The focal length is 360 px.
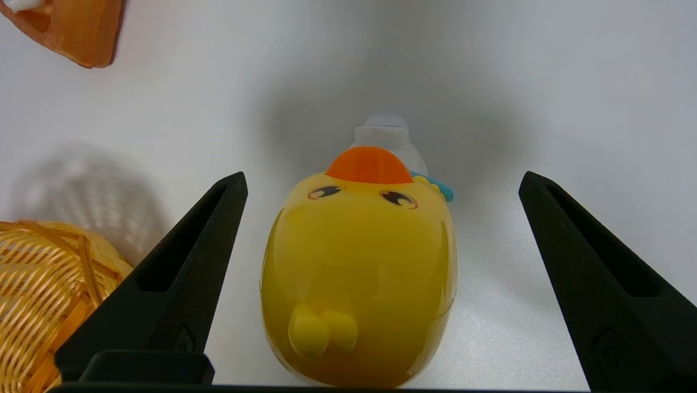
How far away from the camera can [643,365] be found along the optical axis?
2.68 inches

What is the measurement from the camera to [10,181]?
0.212 meters

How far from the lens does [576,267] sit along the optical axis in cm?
9.1

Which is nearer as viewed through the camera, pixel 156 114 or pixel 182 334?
pixel 182 334

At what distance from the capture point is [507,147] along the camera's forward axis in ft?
0.617

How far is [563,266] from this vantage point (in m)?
0.098

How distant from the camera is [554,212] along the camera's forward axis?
0.103 metres

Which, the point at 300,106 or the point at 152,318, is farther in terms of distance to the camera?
the point at 300,106

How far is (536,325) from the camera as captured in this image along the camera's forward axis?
18.8cm

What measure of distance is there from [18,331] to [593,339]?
0.884 ft

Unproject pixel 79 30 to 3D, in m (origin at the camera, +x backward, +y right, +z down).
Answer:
(-0.172, -0.129, -0.079)

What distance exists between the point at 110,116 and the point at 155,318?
0.182 metres

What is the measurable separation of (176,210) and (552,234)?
0.604 ft

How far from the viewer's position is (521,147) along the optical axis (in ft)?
0.614

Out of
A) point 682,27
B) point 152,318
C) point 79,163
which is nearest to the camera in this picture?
point 152,318

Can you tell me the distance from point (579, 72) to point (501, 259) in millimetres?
104

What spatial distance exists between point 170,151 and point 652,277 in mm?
214

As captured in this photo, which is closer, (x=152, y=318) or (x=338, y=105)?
(x=152, y=318)

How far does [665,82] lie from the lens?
17.7 centimetres

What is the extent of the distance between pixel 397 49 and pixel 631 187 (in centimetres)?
14.0

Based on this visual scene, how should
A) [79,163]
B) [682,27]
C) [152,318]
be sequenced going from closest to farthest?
[152,318]
[682,27]
[79,163]

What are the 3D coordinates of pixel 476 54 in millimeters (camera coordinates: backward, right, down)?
(-189, 68, -75)

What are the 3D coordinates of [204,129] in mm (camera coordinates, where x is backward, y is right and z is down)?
(-202, -81, -38)
